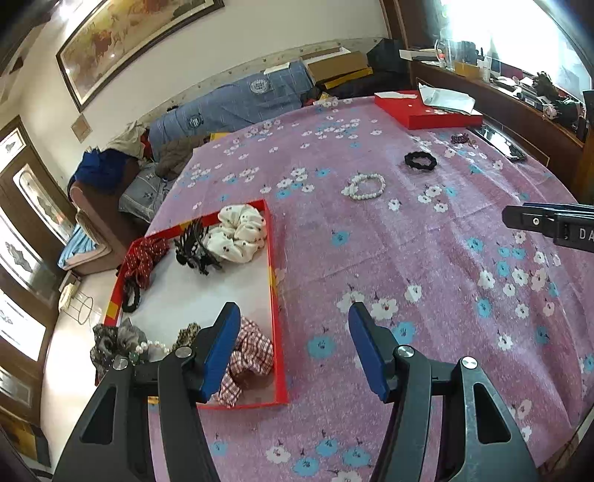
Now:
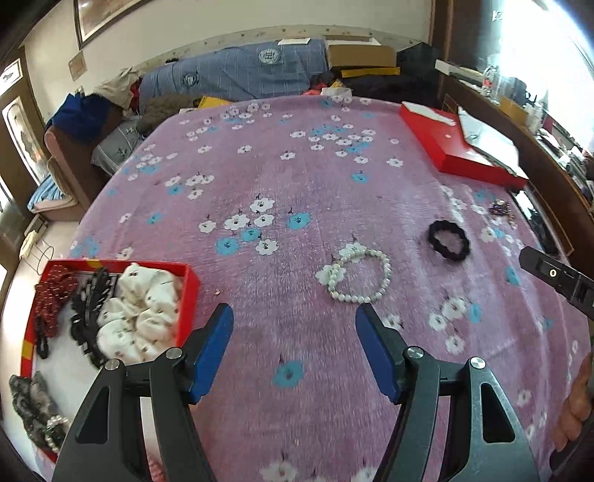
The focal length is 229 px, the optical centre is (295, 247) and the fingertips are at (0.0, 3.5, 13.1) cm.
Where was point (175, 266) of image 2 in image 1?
[255, 202]
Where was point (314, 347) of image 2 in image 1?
[351, 223]
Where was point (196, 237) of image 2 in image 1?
[260, 196]
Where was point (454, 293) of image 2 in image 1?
[432, 184]
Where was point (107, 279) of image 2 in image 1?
[201, 228]
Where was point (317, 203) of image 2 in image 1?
[332, 162]
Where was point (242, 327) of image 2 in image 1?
[305, 224]
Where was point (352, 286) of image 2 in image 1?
[364, 192]
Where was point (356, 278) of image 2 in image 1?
[365, 188]
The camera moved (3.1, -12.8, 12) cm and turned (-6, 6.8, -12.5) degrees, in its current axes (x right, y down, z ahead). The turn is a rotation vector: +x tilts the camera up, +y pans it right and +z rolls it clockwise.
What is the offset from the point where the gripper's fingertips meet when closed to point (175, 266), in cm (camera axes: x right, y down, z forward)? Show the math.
In image 1: (255, 202)
Lens distortion: significant, but it mostly cancels in the depth
With the camera's turn undone = (255, 202) rotated by (6, -6.8, 12.5) degrees = (239, 164)
Disparity in y = 164 − 266 = -102 px
Pixels from centre = 164 − 247 = -83 px
Depth = (focal length × move down − pixels from centre × move ahead) ÷ disparity = (229 × (-12.8) − (-83) × 12) ÷ (-102) = (-2931.2 − (-996)) ÷ (-102) = -1935.2 ÷ (-102) = 19.0 cm
Right of the camera ≈ -11.1 cm
Down from the camera ≈ 1.7 cm
Offset = (right, down, depth) − fingertips = (-11.1, 1.7, 19.0) − (0.0, 3.5, 13.1) = (-11.1, -1.8, 5.9) cm
Between the fingers? no
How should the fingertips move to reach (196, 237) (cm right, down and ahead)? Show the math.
In image 1: (260, 196)
Lens distortion: small
With the camera's turn undone = (260, 196) rotated by (6, -6.8, 12.5) degrees = (246, 159)
Disparity in y = 159 − 237 = -78 px
Pixels from centre = 159 − 247 = -88 px
Depth = (focal length × move down − pixels from centre × move ahead) ÷ disparity = (229 × (-12.8) − (-88) × 12) ÷ (-78) = (-2931.2 − (-1056)) ÷ (-78) = -1875.2 ÷ (-78) = 24.0 cm
Right of the camera ≈ -11.1 cm
Down from the camera ≈ -1.2 cm
Offset = (right, down, depth) − fingertips = (-11.1, -1.2, 24.0) − (0.0, 3.5, 13.1) = (-11.1, -4.7, 10.9) cm
Between the fingers? no
